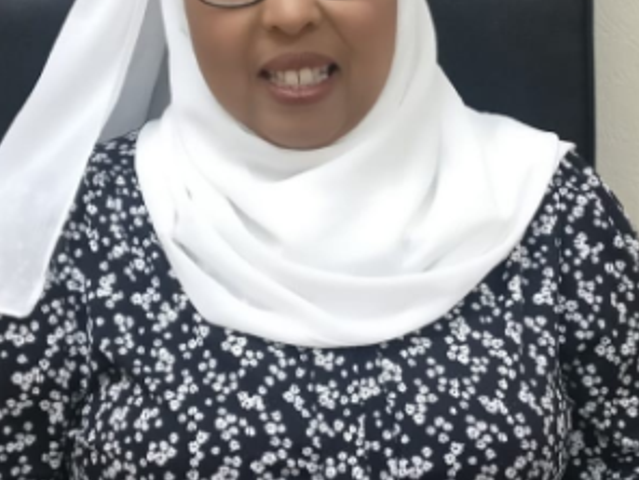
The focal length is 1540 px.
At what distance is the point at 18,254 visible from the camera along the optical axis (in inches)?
47.7

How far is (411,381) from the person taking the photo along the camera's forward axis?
3.96 feet

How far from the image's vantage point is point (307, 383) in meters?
1.20

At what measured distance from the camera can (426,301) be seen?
4.04 ft

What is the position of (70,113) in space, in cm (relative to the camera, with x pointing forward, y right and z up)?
(128, -21, 11)

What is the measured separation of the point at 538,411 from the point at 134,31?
0.45 meters

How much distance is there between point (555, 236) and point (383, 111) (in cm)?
18

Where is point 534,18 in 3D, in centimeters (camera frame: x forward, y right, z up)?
(138, 19, 20)

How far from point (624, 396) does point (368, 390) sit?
0.76 ft

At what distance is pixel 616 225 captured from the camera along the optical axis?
1.31 meters

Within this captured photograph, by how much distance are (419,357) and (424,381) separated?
2 cm

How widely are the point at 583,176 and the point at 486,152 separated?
0.29 ft

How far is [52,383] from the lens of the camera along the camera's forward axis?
1.21 m

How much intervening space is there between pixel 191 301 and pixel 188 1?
242 mm

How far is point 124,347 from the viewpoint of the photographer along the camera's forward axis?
1.21m

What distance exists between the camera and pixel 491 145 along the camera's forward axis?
1.33 metres

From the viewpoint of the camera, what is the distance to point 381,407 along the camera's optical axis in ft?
3.93

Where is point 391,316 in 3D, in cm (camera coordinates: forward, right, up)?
(123, 6, -6)
